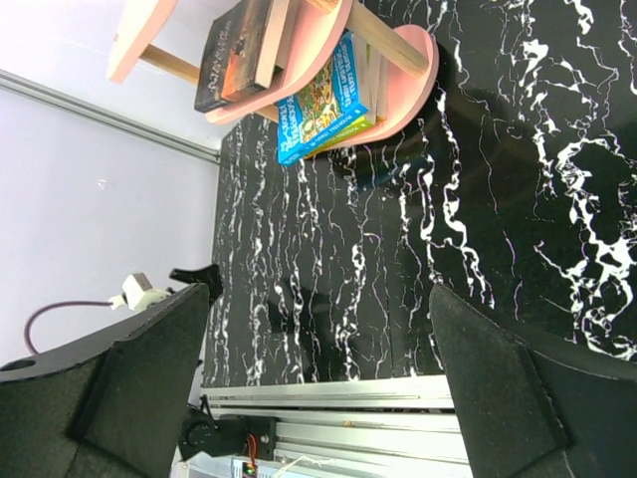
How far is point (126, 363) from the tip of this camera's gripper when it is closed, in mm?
75

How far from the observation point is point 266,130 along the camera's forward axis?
3.109ft

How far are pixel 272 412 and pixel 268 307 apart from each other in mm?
194

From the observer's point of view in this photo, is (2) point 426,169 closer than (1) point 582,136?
No

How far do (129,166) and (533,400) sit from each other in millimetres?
1145

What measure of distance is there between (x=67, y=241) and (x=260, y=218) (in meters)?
0.460

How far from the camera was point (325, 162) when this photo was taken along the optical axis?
723 millimetres

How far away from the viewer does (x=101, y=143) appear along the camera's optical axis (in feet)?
3.322

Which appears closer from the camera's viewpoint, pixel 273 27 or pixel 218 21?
pixel 273 27

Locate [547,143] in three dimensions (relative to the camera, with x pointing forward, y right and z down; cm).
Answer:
(41.5, 24.2, -10.7)

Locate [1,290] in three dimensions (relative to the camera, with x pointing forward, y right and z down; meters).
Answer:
(0.798, -0.665, 0.097)

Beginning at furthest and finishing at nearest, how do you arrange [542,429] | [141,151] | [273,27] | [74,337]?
[141,151] > [74,337] > [273,27] > [542,429]

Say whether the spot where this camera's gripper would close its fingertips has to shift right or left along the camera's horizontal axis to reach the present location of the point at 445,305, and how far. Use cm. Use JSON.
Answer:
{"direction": "right", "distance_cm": 4.4}

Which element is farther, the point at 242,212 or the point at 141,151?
the point at 141,151

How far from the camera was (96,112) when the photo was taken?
100.8 cm

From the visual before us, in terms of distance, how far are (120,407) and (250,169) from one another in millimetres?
918

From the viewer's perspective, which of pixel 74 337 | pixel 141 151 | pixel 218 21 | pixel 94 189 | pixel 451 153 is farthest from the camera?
pixel 141 151

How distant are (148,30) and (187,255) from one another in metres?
0.744

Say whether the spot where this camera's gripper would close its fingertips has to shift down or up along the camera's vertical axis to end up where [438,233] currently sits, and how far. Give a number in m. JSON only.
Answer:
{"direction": "up", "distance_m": 0.032}

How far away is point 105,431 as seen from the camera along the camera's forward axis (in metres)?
0.080

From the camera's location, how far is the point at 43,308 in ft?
2.744

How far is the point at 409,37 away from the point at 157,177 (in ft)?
2.596

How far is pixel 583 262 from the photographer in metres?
0.365

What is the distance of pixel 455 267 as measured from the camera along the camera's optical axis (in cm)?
47.0

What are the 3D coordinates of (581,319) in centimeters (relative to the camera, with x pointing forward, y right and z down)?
(35.6, 24.0, 7.0)

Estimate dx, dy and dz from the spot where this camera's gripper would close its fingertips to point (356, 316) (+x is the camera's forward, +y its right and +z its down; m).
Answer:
(0.431, 0.053, 0.089)

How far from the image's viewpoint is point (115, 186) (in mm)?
1007
